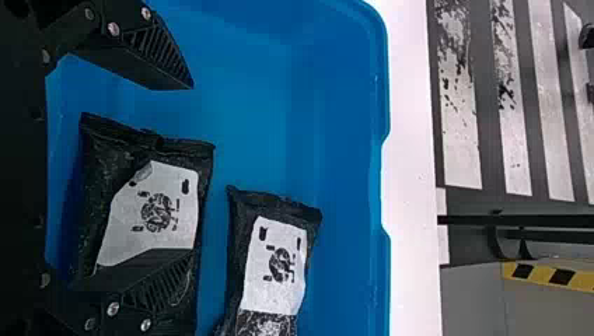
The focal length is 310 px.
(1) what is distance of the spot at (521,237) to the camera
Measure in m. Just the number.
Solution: 2.041
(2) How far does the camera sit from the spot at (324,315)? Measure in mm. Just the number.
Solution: 264
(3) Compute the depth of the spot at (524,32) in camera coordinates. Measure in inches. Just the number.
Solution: 105.7
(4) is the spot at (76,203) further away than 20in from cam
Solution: No.
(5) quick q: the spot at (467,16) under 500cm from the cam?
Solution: Yes.
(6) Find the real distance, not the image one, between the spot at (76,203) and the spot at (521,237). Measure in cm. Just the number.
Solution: 251.3
